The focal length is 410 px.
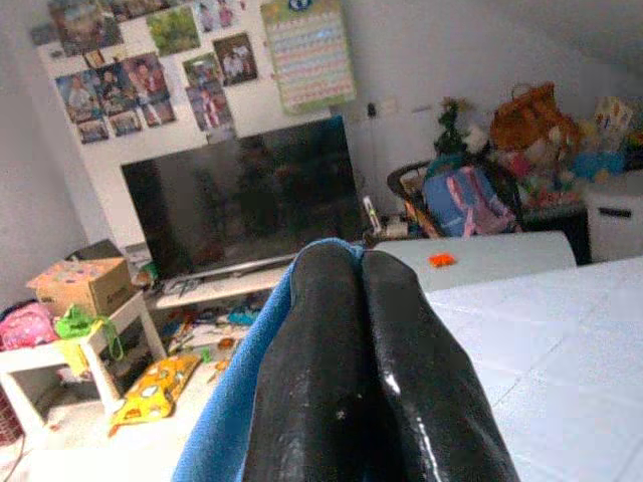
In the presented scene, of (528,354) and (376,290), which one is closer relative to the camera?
(376,290)

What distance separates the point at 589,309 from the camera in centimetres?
56.3

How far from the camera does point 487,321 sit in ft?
1.93

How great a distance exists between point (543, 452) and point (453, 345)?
0.39 m

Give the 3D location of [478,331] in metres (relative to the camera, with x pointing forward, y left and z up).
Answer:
(0.569, -0.211, -0.126)

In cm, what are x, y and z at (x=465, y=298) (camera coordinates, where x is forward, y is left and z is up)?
(66.5, -22.6, -9.4)

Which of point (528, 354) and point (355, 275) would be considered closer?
point (355, 275)

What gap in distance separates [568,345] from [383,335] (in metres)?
0.53

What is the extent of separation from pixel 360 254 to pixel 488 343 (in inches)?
19.87

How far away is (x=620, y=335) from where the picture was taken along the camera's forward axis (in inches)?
19.61

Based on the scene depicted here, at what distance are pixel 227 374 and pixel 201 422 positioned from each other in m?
0.01

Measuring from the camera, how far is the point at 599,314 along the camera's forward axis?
0.55 m

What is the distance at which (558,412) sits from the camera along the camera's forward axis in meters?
0.41

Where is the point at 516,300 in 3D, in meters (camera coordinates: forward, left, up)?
(0.625, -0.290, -0.092)

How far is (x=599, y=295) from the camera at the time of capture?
590mm

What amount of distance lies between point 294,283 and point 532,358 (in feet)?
1.63

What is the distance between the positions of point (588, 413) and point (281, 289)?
424 mm

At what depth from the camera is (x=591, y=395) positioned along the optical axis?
0.42 meters

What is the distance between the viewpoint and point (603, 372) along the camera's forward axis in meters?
0.45

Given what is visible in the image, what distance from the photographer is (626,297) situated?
573mm
